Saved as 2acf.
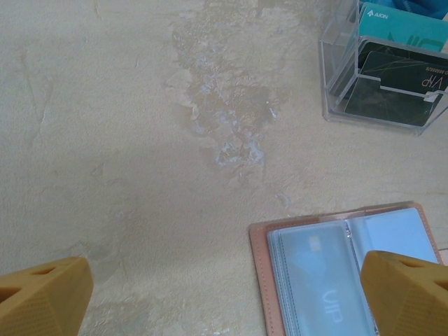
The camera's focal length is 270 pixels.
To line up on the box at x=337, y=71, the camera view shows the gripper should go up.
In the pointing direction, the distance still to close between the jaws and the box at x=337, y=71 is 19.8 centimeters.
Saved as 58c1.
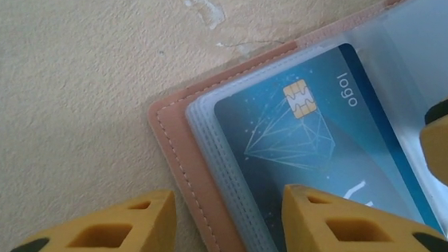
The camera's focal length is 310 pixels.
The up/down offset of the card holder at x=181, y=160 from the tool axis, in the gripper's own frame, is 0.7 centimeters up.
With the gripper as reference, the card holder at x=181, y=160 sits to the left.
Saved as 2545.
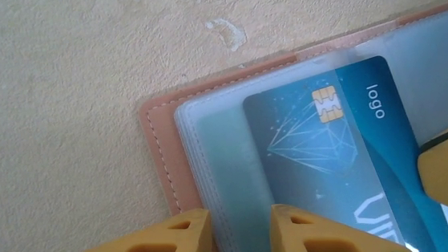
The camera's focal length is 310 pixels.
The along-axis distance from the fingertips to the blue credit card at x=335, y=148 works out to 1.7 centimeters.
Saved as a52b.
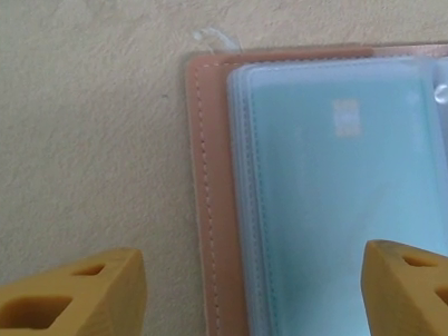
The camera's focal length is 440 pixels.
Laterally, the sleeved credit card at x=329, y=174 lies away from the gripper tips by 2.2 centimeters to the right.
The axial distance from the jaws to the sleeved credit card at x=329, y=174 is 3.1 centimeters.
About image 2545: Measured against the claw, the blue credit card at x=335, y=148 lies right.
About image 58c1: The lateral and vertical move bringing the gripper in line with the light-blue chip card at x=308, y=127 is 2.6 centimeters to the right and 1.6 centimeters up.
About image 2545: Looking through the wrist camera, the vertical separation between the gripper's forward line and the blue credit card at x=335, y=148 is 1.4 centimeters up.
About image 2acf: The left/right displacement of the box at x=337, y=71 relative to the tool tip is 10.6 centimeters to the right.
